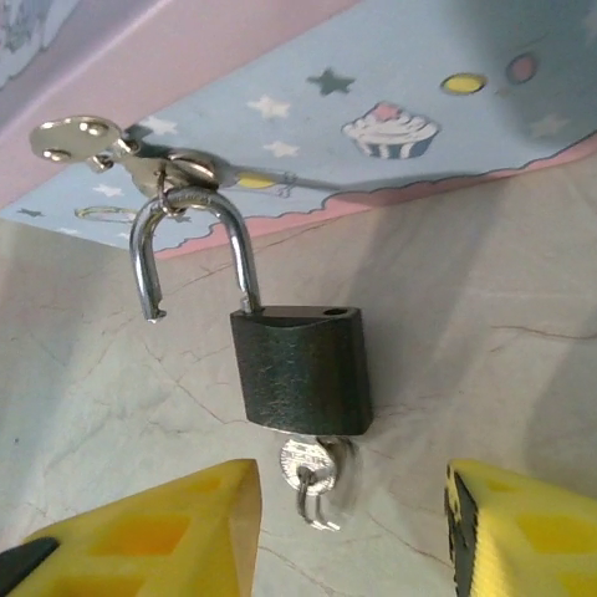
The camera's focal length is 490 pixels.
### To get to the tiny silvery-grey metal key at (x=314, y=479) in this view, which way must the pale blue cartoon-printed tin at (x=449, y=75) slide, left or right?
Left.

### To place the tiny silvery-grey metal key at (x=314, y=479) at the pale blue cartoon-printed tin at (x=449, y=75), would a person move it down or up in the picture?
Up.

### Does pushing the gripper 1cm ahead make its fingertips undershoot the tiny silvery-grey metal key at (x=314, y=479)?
Yep.

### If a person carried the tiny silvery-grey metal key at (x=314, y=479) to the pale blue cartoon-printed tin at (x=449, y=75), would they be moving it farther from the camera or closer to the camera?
Closer.

